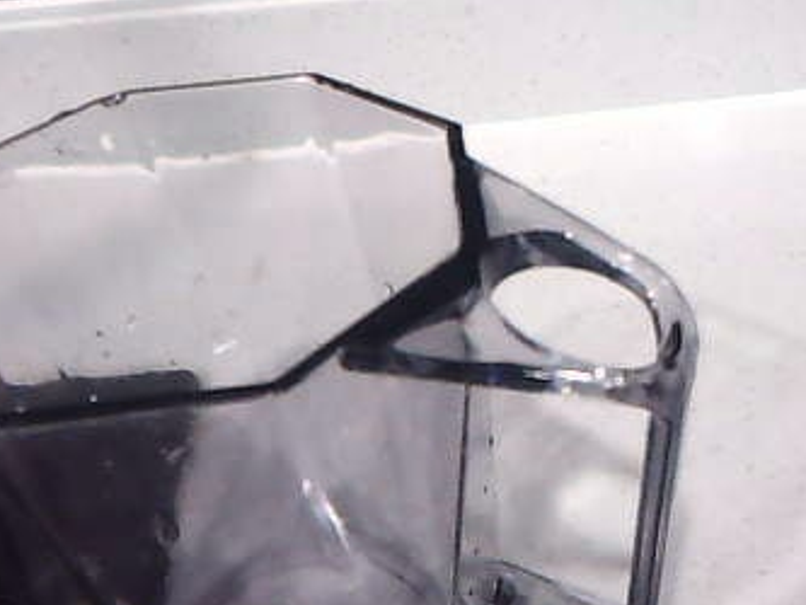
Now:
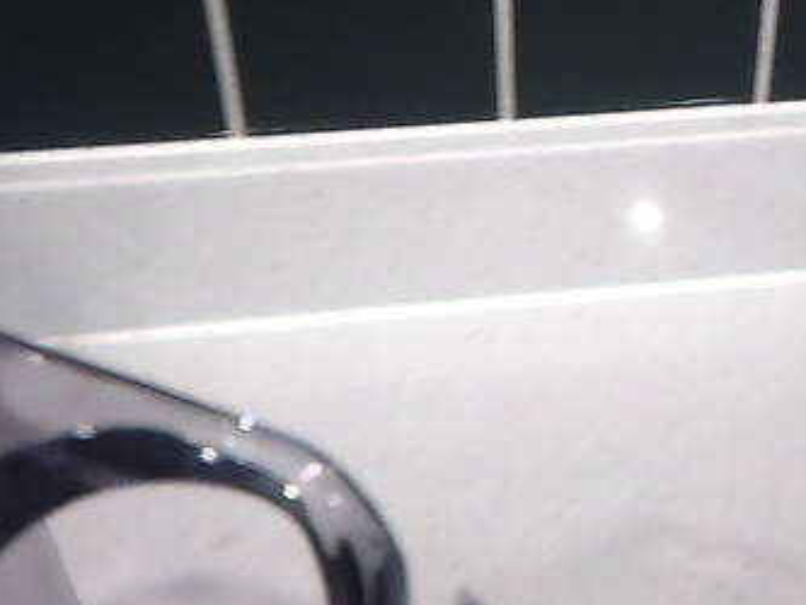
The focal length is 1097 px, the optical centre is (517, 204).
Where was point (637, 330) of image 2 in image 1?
[758, 132]
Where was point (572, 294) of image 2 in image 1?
[695, 105]
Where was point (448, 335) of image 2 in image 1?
[586, 141]
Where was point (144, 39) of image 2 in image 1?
out of view
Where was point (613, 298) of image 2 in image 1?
[733, 108]
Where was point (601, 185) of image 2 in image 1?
out of view
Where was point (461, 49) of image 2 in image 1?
out of view
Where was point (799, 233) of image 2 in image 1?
out of view
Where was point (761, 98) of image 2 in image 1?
out of view
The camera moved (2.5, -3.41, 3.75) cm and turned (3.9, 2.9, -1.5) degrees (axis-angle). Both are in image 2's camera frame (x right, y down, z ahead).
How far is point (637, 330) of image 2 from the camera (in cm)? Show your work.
In image 1: (758, 132)
Lens distortion: small
With the camera's turn undone = (758, 132) rotated by (-3.9, -2.9, 1.5) degrees = (701, 213)
Disparity in y = 213 - 330 = -117 px
Pixels from centre = 213 - 204 = 9 px
Depth = (focal length * move down - pixels from centre * move ahead) / disparity = (1097 * (-3.41) - 9 * 3.75) / (-117) = (-3740.77 - 33.75) / (-117) = -3774.52 / (-117) = 32.3 cm
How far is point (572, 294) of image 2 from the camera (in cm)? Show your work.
In image 1: (695, 105)
Lens distortion: small
With the camera's turn undone = (695, 105) rotated by (-3.9, -2.9, 1.5) degrees = (639, 184)
Disparity in y = 184 - 294 = -110 px
Pixels from centre = 184 - 204 = -20 px
Depth = (focal length * move down - pixels from centre * move ahead) / disparity = (1097 * (-3.41) - (-20) * 3.75) / (-110) = (-3740.77 - (-75)) / (-110) = -3665.77 / (-110) = 33.3 cm
